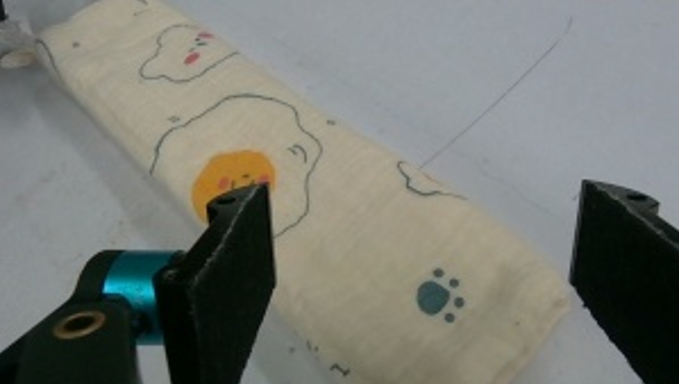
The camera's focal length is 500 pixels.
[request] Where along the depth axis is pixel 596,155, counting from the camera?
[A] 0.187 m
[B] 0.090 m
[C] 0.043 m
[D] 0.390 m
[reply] [A] 0.187 m
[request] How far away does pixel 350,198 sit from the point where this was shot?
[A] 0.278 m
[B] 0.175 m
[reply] [B] 0.175 m
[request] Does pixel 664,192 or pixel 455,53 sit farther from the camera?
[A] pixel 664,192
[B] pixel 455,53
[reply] [B] pixel 455,53
